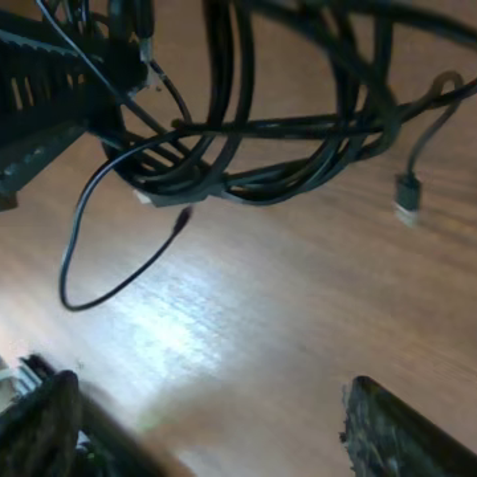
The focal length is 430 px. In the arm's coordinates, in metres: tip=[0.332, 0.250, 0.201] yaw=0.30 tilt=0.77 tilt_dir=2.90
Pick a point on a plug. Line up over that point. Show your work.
Plug: at (408, 184)
Where the gripper would land: (443, 281)
Offset right in the image ≈ -0.022 m
Offset up in the image ≈ 0.058 m
Image right, in the arm's axes = (cos(yaw), sin(yaw)) = (cos(0.30), sin(0.30)) = (0.955, 0.296)
Image up, in the arm's axes = (-sin(yaw), cos(yaw)) = (-0.296, 0.955)
Move = offset right × image right + offset up × image up = -0.022 × (0.955, 0.296) + 0.058 × (-0.296, 0.955) = (-0.038, 0.049) m
New position = tip + move = (0.332, 0.250) + (-0.038, 0.049) = (0.294, 0.299) m
Distance to move = √((-0.038)² + 0.049²) = 0.062 m
Lined up to begin with (within 0.02 m)? 0.062 ≥ 0.02, so no
